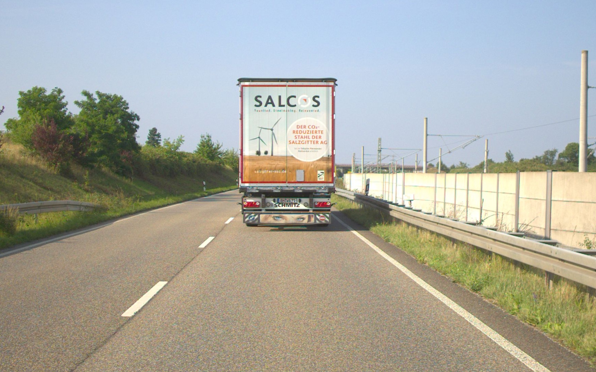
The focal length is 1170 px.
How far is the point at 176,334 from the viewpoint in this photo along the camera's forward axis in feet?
37.0

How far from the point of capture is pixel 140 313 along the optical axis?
12903 millimetres

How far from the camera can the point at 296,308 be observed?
43.9 ft

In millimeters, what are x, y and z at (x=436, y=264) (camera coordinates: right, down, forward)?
(2291, 1291, 19440)

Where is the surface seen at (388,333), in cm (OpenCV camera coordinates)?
(88, 142, 1138)

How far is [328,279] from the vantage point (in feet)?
56.9

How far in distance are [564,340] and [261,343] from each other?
2752 mm

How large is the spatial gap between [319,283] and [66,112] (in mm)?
50115

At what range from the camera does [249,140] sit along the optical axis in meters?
30.3

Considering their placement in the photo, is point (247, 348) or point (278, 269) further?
point (278, 269)

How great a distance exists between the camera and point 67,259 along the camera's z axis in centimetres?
2112

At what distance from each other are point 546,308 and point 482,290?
260 centimetres

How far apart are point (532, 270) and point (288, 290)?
11.5ft

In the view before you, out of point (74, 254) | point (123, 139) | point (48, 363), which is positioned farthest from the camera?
point (123, 139)

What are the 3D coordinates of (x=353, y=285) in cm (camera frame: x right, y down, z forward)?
(77, 138, 1636)

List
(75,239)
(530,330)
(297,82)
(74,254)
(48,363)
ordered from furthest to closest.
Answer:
1. (297,82)
2. (75,239)
3. (74,254)
4. (530,330)
5. (48,363)

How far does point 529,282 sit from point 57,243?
1392 cm

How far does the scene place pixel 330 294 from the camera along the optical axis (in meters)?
15.1

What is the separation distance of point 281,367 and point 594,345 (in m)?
2.71

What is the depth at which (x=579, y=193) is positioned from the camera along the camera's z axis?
39671 mm

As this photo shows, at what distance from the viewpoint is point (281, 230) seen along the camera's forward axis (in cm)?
3163

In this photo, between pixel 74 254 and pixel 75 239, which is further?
pixel 75 239

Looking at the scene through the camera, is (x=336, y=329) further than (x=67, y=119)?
No
